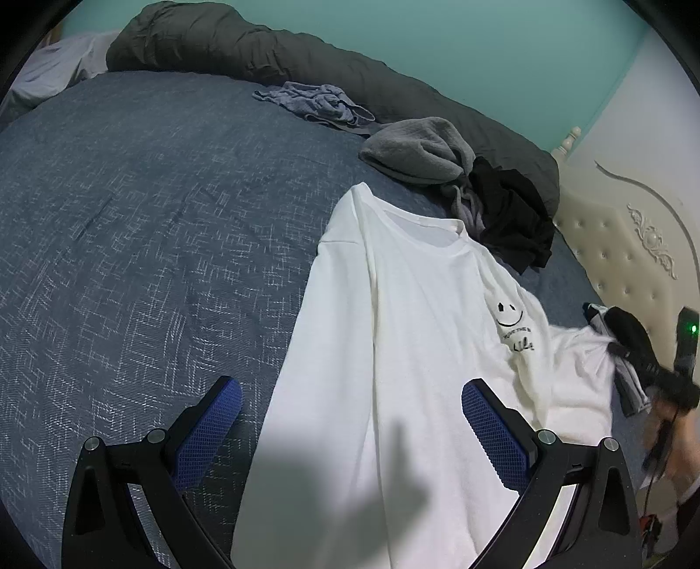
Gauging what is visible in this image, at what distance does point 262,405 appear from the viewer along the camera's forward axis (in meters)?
0.154

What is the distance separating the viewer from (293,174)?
326 mm

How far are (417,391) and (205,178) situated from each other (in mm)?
301

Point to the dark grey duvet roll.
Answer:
[306, 66]

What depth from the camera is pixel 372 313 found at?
223 millimetres

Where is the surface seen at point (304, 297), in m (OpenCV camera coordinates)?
(-0.035, -0.001, 0.210)

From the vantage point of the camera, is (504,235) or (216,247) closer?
(216,247)

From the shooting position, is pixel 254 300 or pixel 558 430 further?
pixel 558 430

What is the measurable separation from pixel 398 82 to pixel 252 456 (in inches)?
37.91

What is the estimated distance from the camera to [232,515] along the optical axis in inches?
4.07

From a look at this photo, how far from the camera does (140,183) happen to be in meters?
0.202

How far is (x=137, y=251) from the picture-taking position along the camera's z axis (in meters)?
0.164

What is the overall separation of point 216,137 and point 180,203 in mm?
183

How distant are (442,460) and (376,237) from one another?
224 mm

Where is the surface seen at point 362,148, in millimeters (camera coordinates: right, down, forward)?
(25, -283, 453)

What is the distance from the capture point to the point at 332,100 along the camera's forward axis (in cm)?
49.1

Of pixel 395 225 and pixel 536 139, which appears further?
pixel 536 139

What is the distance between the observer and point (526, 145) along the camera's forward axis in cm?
82.5
